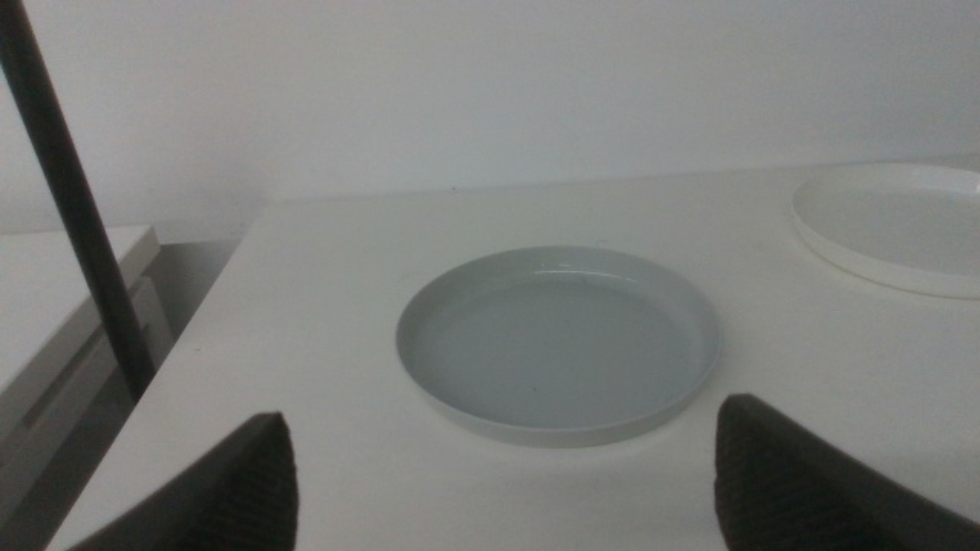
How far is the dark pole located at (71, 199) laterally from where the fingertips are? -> Left 24.3 centimetres
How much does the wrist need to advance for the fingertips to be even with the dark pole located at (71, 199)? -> ~29.0 centimetres
